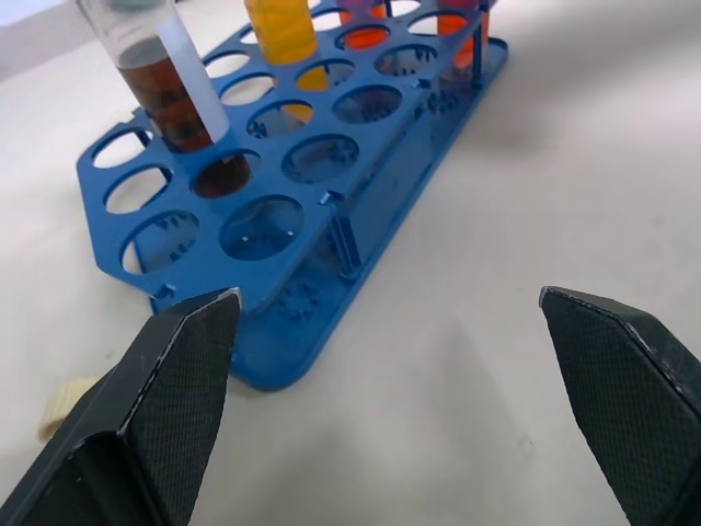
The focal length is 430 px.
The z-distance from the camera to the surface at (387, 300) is 0.16 metres.
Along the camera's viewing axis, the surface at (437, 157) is 0.21 metres out.
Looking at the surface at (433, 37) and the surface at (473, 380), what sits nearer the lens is the surface at (473, 380).
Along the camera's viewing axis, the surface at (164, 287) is 0.13 metres out.
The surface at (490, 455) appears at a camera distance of 0.12 metres.
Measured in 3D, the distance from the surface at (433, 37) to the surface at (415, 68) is 0.02 metres.
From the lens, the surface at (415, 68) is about 0.19 metres away.
